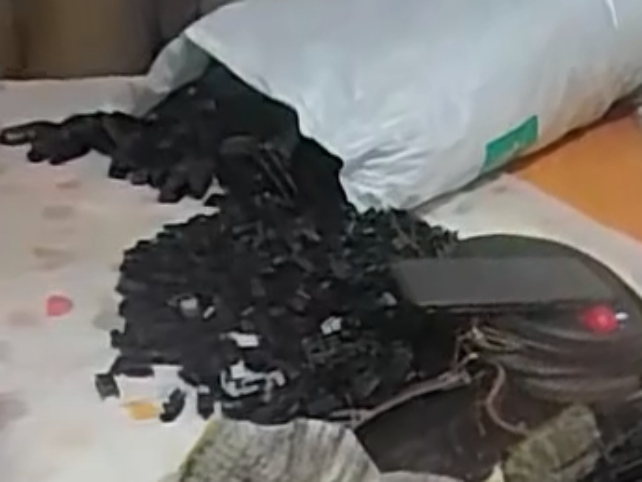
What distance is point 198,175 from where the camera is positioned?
43.73 inches

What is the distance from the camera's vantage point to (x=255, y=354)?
2.664 feet

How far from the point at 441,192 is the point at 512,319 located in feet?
1.218

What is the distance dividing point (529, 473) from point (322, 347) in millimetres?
222

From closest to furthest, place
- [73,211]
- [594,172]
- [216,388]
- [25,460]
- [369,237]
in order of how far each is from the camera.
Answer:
[25,460] < [216,388] < [369,237] < [73,211] < [594,172]

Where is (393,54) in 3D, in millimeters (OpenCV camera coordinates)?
(76, -196, 1112)

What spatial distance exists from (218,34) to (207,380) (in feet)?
1.493

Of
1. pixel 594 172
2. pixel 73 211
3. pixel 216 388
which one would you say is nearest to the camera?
pixel 216 388

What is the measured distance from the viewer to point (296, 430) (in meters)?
0.653

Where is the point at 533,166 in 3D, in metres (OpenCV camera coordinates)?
(0.256, -0.090, 1.268)

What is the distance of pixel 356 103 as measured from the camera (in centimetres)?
108.0

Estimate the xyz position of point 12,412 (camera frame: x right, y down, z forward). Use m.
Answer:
(-0.203, 0.113, 0.733)

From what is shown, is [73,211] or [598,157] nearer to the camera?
[73,211]

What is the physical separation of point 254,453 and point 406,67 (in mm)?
585

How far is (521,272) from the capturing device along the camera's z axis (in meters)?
0.789

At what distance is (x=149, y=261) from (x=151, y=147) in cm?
24.5

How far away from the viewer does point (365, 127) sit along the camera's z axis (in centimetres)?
105.2

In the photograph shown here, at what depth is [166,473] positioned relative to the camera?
0.668 m

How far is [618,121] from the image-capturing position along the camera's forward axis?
4.667ft

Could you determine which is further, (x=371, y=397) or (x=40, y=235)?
(x=40, y=235)

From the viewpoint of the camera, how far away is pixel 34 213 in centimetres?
104.5

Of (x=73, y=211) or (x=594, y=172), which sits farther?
(x=594, y=172)

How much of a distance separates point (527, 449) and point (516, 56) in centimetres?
65.6
